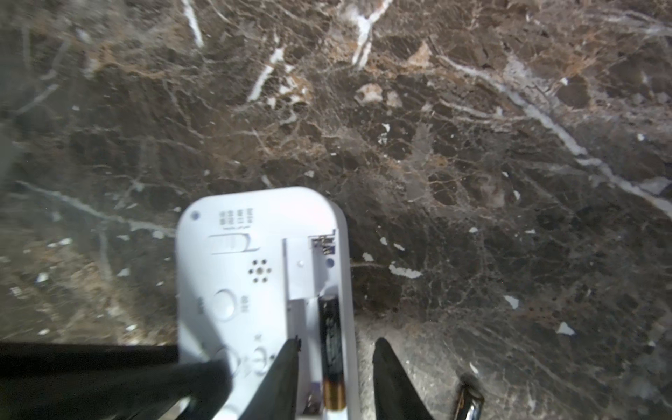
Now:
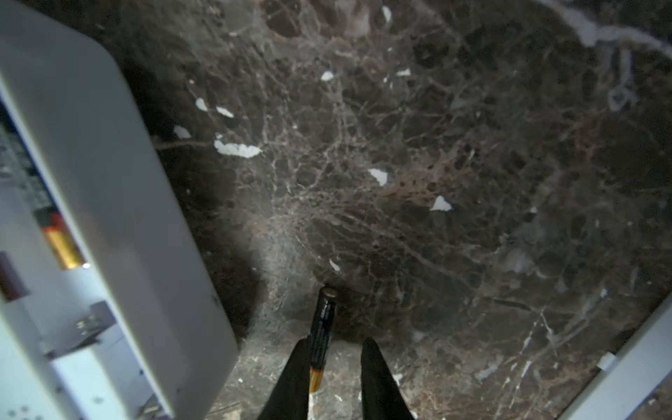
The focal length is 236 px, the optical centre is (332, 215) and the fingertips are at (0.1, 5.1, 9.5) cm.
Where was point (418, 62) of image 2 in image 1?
[541, 225]
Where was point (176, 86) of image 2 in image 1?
[368, 229]
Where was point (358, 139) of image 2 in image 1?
[495, 273]
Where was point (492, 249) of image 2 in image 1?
[616, 373]
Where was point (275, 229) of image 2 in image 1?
[427, 332]
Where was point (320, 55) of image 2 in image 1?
[468, 216]
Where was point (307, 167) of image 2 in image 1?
[455, 289]
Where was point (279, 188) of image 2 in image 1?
[433, 302]
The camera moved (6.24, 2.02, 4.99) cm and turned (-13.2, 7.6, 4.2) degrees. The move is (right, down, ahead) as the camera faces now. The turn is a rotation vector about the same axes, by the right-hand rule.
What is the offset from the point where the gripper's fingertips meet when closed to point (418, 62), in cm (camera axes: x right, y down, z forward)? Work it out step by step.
In image 1: (541, 225)
Lens distortion: small, but non-square pixels can throw off triangulation
Depth by eye ≈ 8.9 cm
Right of the camera ≈ 3.2 cm
Down from the camera ≈ -5.4 cm
Offset = (right, down, depth) - fingertips = (3.2, -5.4, 8.9) - (0.1, 5.1, 9.5) = (3.1, -10.5, -0.6) cm
Between the fingers? no
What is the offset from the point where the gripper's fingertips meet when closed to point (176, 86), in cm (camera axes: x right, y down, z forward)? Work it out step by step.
In image 1: (368, 229)
Lens distortion: small
Without the rotation = (368, 229) rotated by (13.2, -7.6, -4.2) degrees = (336, 173)
Shift in x = 336 - 176 = 160 px
Pixels from centre = 336 - 332 = 4 px
Depth = (focal length · move right - pixels from centre · move ahead) / shift = (236 · 6.24 - 4 · 4.99) / 160 = (1472.64 - 19.96) / 160 = 1452.68 / 160 = 9.1 cm
Right of the camera ≈ -6.0 cm
Down from the camera ≈ -4.6 cm
Offset = (right, down, depth) - fingertips = (-6.0, -4.6, 9.1) - (0.1, 5.1, 9.5) = (-6.1, -9.7, -0.4) cm
Between the fingers? no
